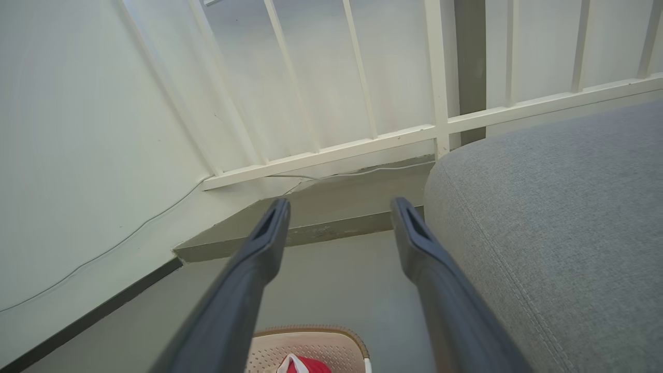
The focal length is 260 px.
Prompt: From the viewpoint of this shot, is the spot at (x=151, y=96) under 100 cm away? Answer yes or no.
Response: yes

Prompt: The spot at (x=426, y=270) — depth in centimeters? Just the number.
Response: 7.8

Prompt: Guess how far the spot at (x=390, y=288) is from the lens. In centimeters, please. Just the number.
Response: 61.1

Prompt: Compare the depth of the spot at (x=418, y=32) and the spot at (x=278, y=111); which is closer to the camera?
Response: spot at (x=418, y=32)

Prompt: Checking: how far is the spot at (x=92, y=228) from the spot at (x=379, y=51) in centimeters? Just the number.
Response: 107.5

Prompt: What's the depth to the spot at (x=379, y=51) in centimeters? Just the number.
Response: 85.4

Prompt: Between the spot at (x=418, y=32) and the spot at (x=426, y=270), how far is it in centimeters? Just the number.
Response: 94.5

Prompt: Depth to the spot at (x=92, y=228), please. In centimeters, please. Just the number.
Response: 75.0

